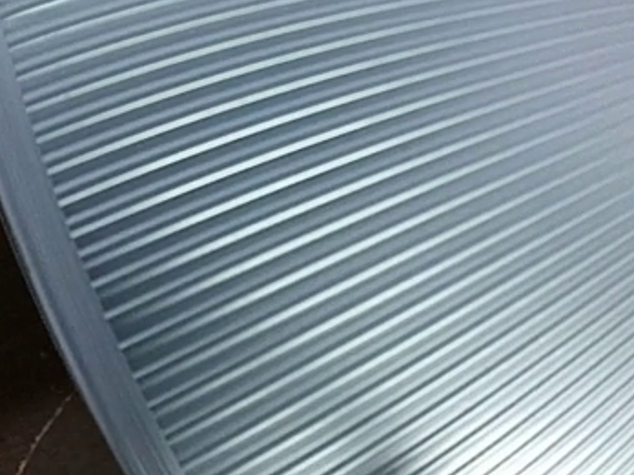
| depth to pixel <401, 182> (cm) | 11 |
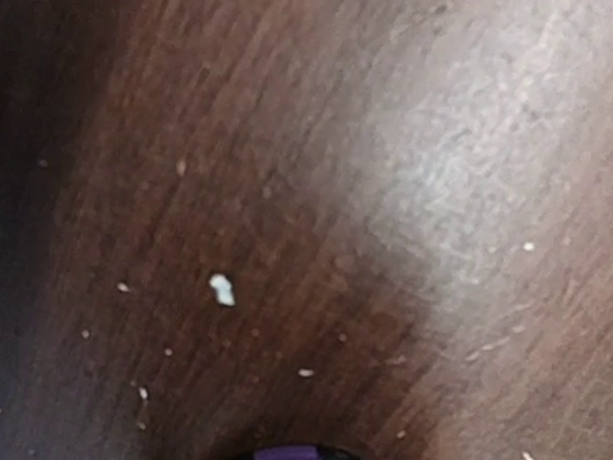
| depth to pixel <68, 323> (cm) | 8 |
